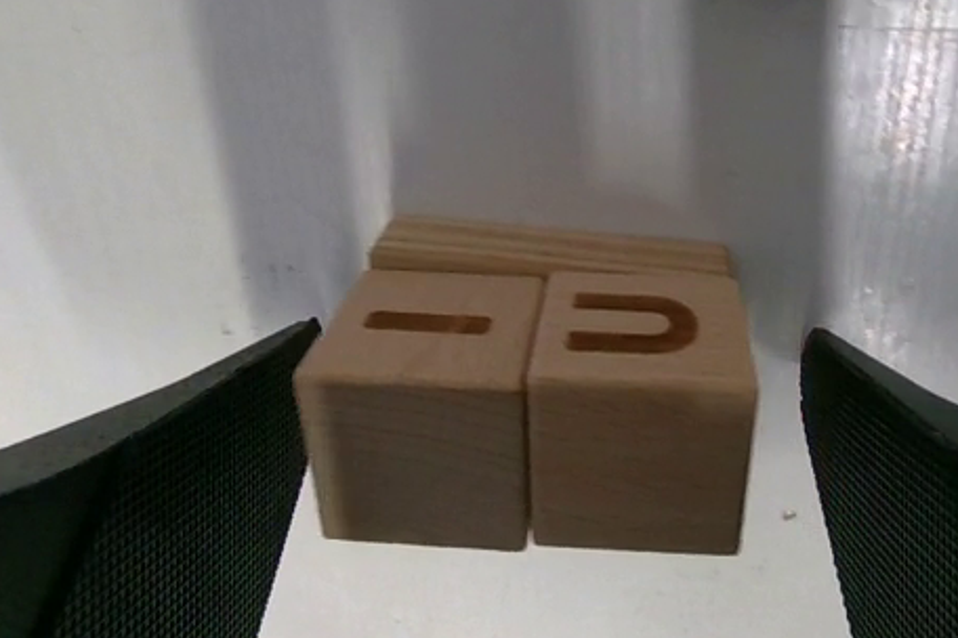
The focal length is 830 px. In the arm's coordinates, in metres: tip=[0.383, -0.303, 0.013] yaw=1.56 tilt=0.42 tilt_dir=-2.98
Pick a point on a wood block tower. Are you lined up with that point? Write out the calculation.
Wood block tower: pixel (534, 406)
Where the gripper would land: (558, 339)
Offset right in the picture ≈ 0.002 m
Offset up in the picture ≈ 0.016 m (measured in the arm's xy plane; from this camera angle, the point appears below the landing spot)
Picture right, in the arm's axes = (cos(yaw), sin(yaw)) = (cos(1.56), sin(1.56)) = (0.011, 1.000)
Picture up, in the arm's axes = (-sin(yaw), cos(yaw)) = (-1.000, 0.011)
Move = offset right * picture right + offset up * picture up = 0.002 * (0.011, 1.000) + 0.016 * (-1.000, 0.011) = (-0.016, 0.002) m
New position = tip + move = (0.383, -0.303) + (-0.016, 0.002) = (0.367, -0.301) m
Length of the move = sqrt((-0.016)^2 + 0.002^2) = 0.016 m
Lined up (within 0.02 m)? 0.016 < 0.02, so yes
